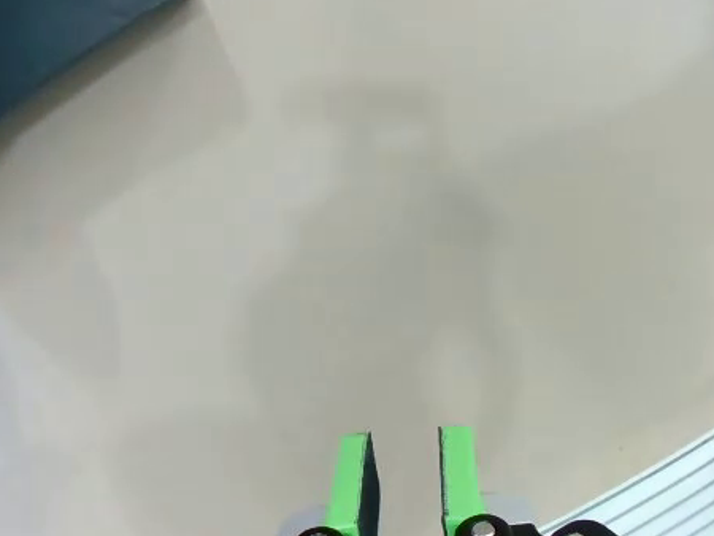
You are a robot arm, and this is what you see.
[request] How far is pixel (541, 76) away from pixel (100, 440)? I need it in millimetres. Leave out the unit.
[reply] 360
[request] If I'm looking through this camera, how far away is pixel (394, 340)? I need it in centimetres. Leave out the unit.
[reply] 34.0
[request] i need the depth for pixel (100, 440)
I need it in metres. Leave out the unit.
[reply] 0.346
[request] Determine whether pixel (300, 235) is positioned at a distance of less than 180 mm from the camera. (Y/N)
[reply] N
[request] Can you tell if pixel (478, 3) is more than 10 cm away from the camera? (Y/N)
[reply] Y
